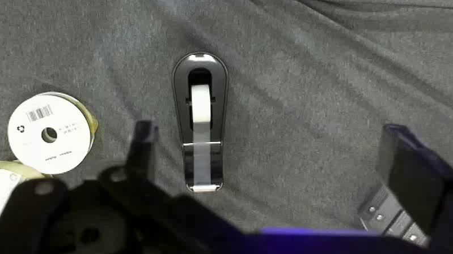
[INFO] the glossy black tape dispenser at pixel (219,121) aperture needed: 0.054 m
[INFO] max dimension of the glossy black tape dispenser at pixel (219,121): 0.158 m
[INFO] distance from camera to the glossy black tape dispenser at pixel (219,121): 0.472 m
